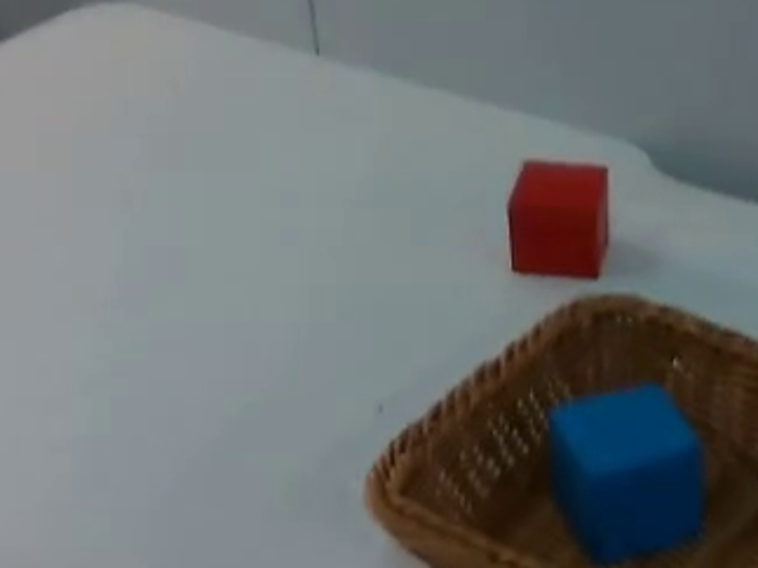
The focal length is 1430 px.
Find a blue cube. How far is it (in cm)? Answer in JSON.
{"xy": [625, 454], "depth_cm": 57.0}
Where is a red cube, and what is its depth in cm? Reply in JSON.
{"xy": [557, 205], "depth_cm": 76.9}
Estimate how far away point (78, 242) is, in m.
0.828
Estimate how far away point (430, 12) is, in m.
0.953
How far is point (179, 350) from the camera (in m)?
0.744
